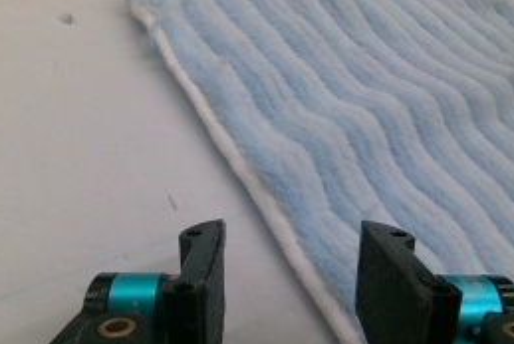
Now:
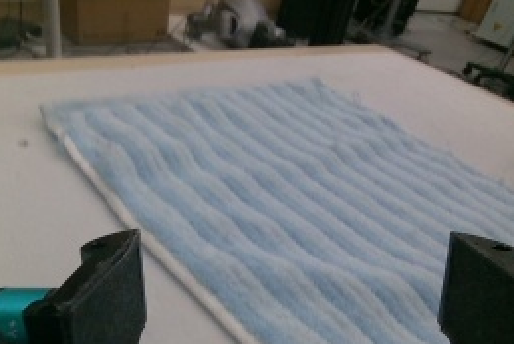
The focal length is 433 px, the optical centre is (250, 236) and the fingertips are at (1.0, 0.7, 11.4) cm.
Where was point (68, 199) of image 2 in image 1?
[147, 118]
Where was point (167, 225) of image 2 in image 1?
[297, 188]
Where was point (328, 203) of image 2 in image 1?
[496, 170]
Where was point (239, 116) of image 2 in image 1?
[380, 19]
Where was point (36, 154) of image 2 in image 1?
[89, 37]
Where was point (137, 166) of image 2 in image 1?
[254, 92]
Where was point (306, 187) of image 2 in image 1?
[468, 141]
